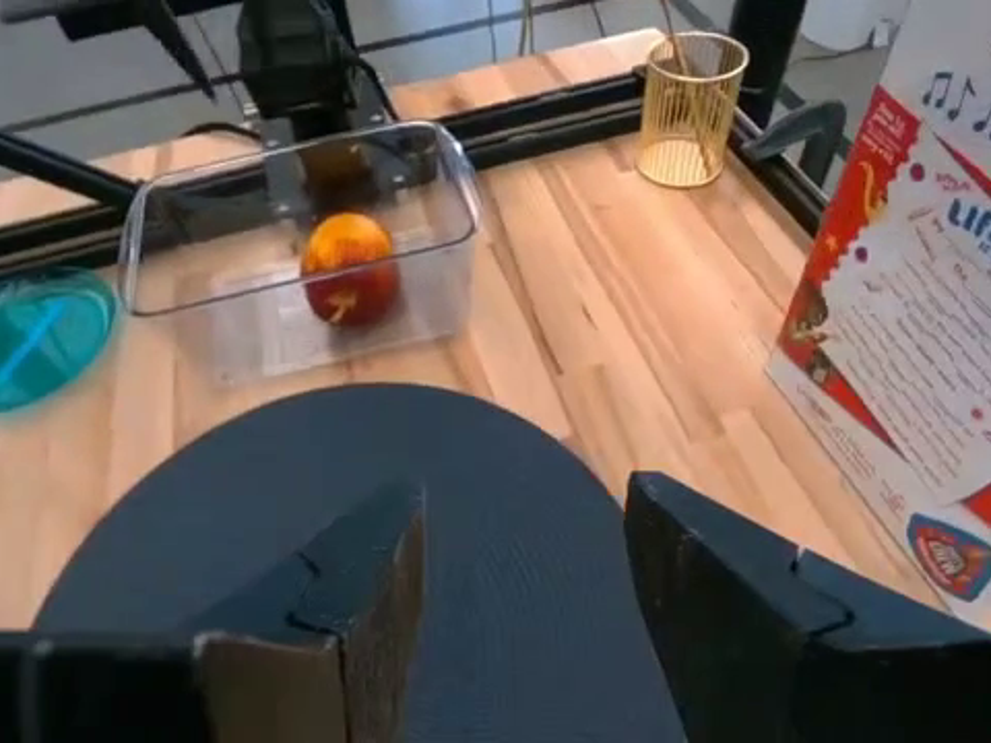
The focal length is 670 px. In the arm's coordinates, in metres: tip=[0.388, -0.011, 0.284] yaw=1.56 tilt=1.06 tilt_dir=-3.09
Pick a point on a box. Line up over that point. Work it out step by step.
Box: at (954, 360)
Where the gripper would land: below the picture
Error right in the picture ≈ 0.202 m
Error up in the picture ≈ 0.153 m
Picture right, in the arm's axes = (cos(yaw), sin(yaw)) = (cos(1.56), sin(1.56)) = (0.011, 1.000)
Picture up, in the arm's axes = (-sin(yaw), cos(yaw)) = (-1.000, 0.011)
Move = error right × picture right + error up × picture up = 0.202 × (0.011, 1.000) + 0.153 × (-1.000, 0.011) = (-0.151, 0.204) m
Goal = tip + move = (0.388, -0.011) + (-0.151, 0.204) = (0.237, 0.193) m
Distance to move = √((-0.151)² + 0.204²) = 0.254 m
Already lined up (within 0.02 m)? 0.254 ≥ 0.02, so no
